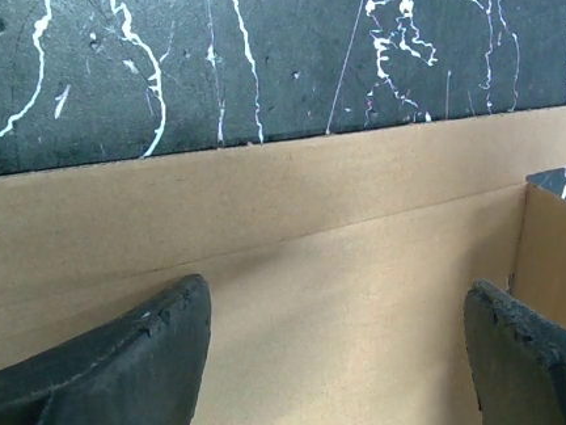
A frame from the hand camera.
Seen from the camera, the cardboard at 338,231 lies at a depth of 17.5 centimetres.
